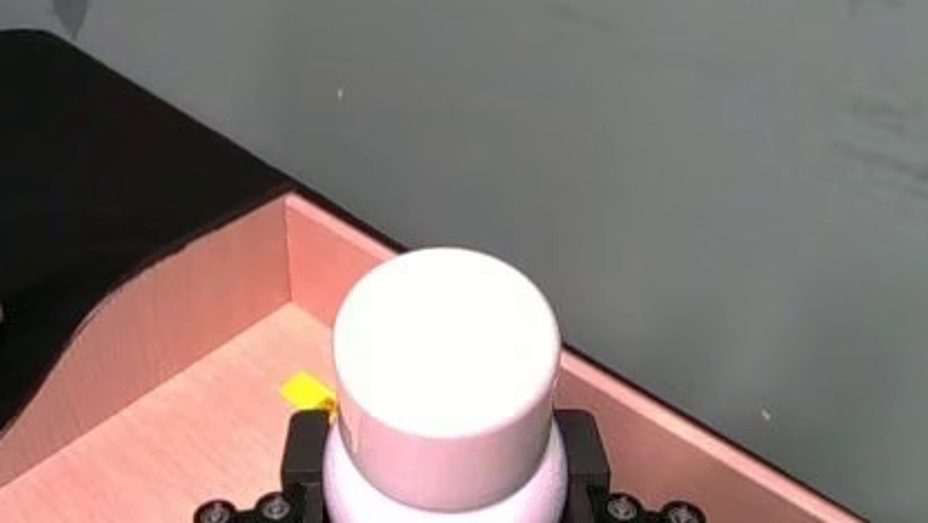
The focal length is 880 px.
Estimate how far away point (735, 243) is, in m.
0.387
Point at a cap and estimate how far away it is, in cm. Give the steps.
Pixel: (443, 350)
Opposite edges: (448, 248), (448, 512)
Span in pixels = 512 − 248 = 264 px
True span ≈ 3.9 cm
Depth = focal length × true span / span in pixels = 880 × 3.9 / 264 = 13.0 cm
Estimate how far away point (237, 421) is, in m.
0.317
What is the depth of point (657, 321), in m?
0.435
